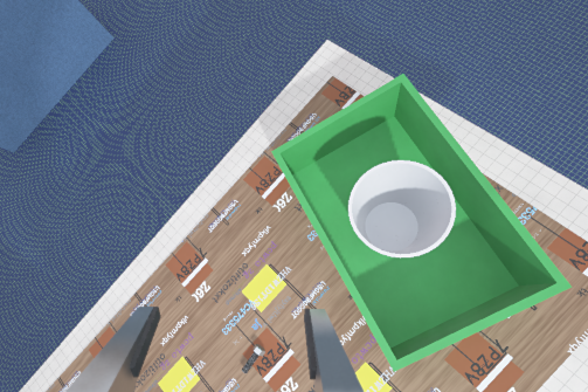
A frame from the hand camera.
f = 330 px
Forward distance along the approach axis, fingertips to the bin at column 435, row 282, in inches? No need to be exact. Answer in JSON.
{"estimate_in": 7}

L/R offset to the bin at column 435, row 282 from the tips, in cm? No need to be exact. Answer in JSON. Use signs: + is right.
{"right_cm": 19}

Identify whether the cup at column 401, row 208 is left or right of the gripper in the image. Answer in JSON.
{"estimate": "right"}

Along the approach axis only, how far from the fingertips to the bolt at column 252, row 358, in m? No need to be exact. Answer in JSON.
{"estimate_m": 0.15}

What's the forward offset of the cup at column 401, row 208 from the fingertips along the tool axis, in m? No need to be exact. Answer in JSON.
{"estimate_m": 0.24}

